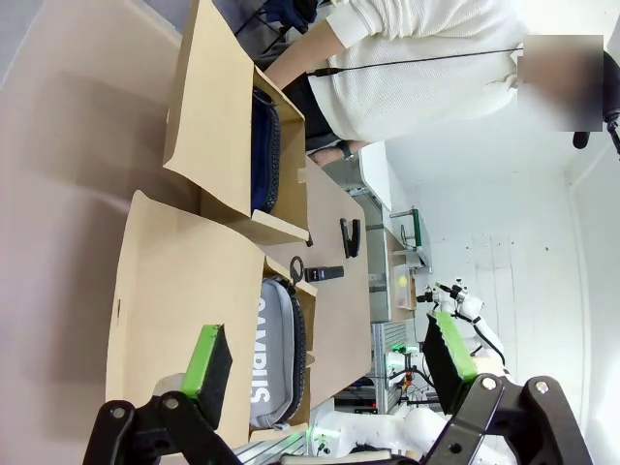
Q1. Is pixel (510, 241) at less than 5 ft from the camera? True or false?
A1. false

Q2. What's the distance to pixel (569, 201) from the camera position? Use feet.
A2. 9.8

Q3. Okay, how far behind pixel (299, 325) does pixel (374, 371) sit? Use feet.
A3. 4.8

Q4. Please tell me the depth of pixel (511, 217) as seen from the camera. Use feet.
A4. 10.6

Q5. Where along the depth axis is pixel (93, 123), counting from the camera? Use feet.
A5. 1.1

Q6. How far does the camera sit from pixel (417, 157)? Use feet.
A6. 10.8

